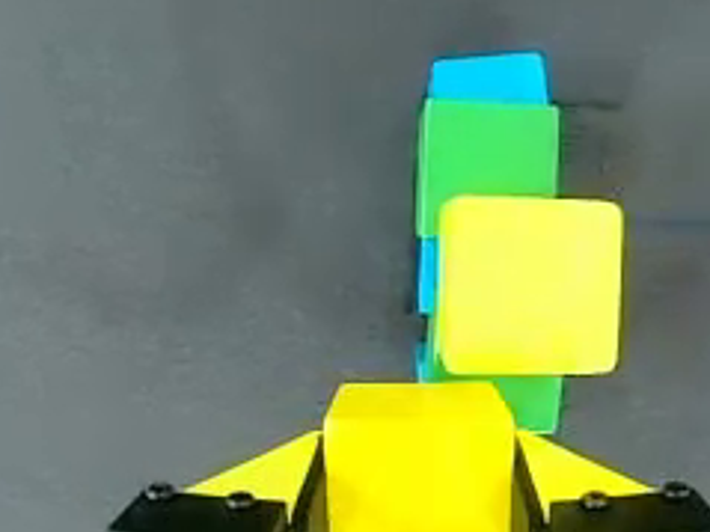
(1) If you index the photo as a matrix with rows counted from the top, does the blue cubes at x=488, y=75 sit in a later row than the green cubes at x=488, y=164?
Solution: No.
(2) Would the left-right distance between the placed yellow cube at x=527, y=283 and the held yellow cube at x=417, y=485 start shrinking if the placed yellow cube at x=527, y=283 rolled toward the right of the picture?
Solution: No.
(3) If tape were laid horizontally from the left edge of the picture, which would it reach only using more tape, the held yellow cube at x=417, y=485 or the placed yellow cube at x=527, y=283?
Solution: The placed yellow cube.
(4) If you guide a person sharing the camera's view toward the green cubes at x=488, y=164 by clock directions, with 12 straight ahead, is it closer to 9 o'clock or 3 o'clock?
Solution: 3 o'clock.
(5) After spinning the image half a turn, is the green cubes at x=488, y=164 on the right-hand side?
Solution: No.
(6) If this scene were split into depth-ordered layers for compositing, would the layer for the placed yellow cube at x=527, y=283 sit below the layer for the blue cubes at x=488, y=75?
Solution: No.
